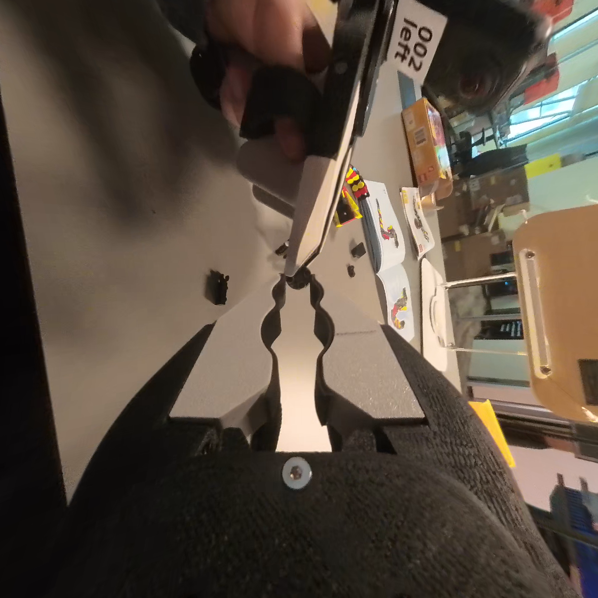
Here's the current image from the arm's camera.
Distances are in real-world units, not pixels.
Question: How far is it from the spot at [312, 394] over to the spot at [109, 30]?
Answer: Around 29.1 cm, point to point.

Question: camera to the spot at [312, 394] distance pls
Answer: Looks like 24.0 cm.

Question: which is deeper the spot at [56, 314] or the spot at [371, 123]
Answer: the spot at [371, 123]

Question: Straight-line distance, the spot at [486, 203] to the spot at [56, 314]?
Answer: It's about 314.8 cm.

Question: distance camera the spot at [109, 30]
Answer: About 14.4 cm from the camera.

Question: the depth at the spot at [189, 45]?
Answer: Around 18.1 cm.

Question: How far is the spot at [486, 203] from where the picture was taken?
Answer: It's roughly 242.8 cm from the lens.

